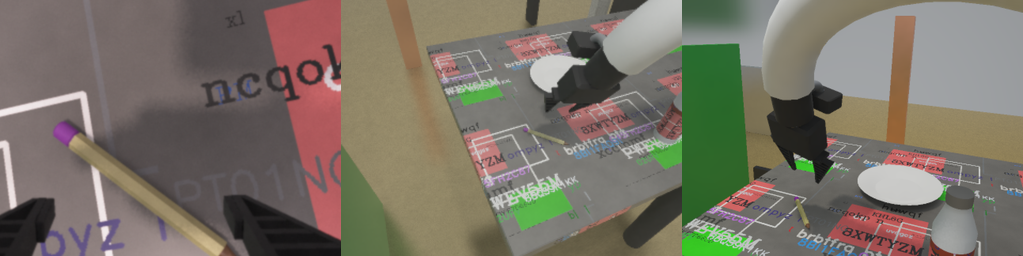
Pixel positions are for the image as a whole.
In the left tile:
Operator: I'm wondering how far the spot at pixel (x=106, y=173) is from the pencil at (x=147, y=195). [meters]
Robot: 0.021
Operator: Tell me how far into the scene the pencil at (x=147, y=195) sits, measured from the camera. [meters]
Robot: 0.199
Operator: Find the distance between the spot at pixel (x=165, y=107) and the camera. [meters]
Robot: 0.212
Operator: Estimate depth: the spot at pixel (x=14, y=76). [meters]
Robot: 0.224
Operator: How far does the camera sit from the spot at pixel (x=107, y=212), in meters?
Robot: 0.209
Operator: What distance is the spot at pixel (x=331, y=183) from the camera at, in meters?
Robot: 0.199
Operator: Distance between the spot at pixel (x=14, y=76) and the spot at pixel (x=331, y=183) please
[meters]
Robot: 0.155
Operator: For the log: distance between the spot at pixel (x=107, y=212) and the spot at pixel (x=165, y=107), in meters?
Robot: 0.054
